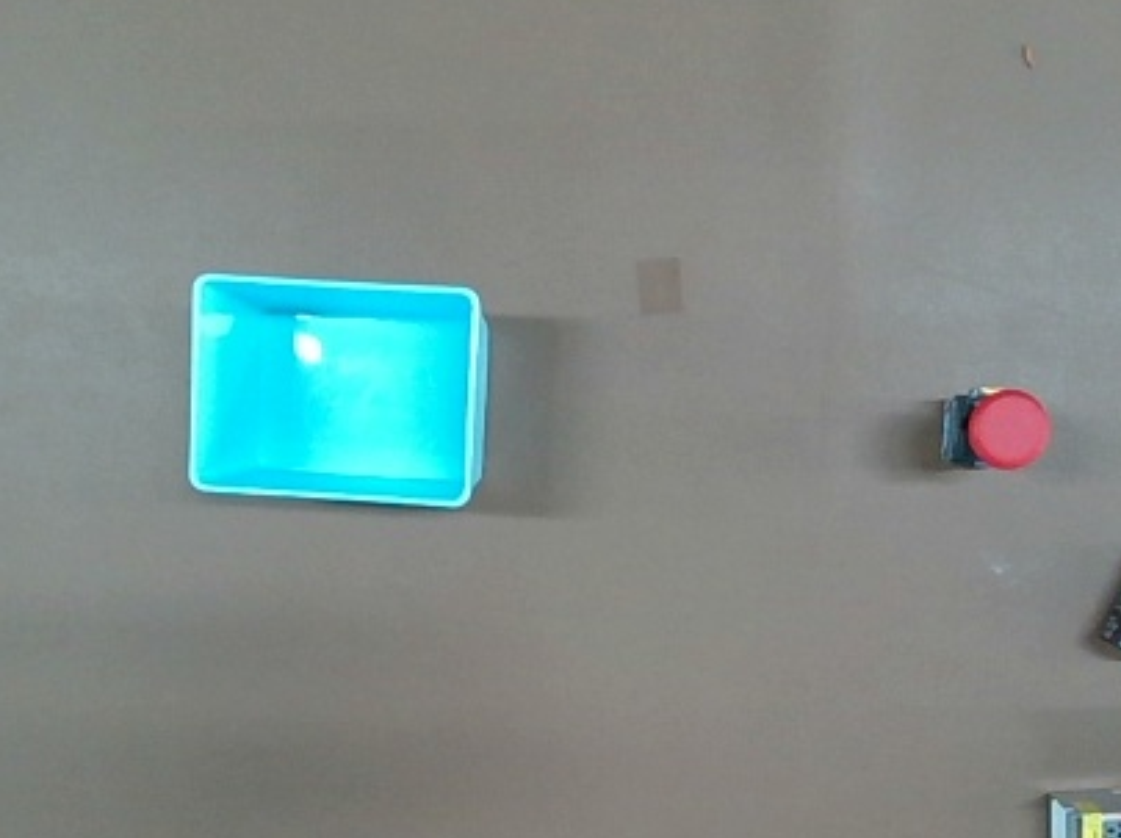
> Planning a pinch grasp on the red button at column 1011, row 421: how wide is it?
about 4.0 centimeters
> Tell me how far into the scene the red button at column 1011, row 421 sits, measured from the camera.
about 51.5 centimeters
